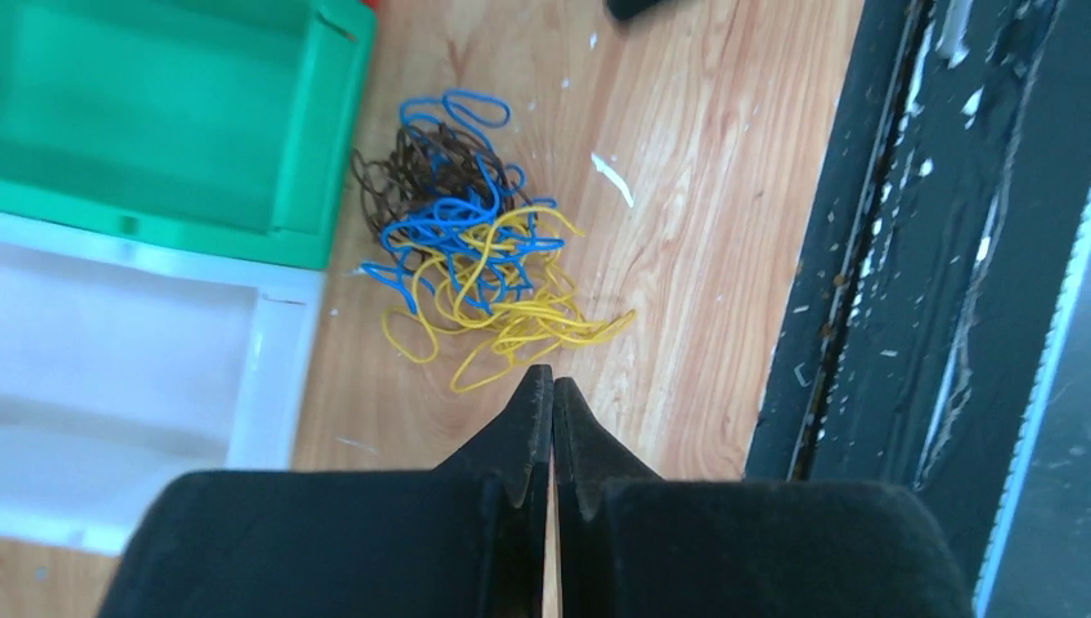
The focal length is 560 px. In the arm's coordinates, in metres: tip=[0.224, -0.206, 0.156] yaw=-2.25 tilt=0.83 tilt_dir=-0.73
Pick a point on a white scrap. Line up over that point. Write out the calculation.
White scrap: pixel (604, 168)
Where the gripper would land: (541, 337)
Offset right in the picture ≈ 0.032 m
Offset up in the picture ≈ 0.090 m
Picture right, in the arm's axes = (cos(yaw), sin(yaw)) = (cos(-2.25), sin(-2.25)) = (-0.628, -0.778)
Picture up, in the arm's axes = (-sin(yaw), cos(yaw)) = (0.778, -0.628)
Move = offset right * picture right + offset up * picture up = 0.032 * (-0.628, -0.778) + 0.090 * (0.778, -0.628) = (0.050, -0.081) m
Target = tip + move = (0.224, -0.206) + (0.050, -0.081) = (0.274, -0.287) m
Distance to move = sqrt(0.050^2 + (-0.081)^2) = 0.095 m
Already lined up (within 0.02 m)? 0.095 >= 0.02, so no
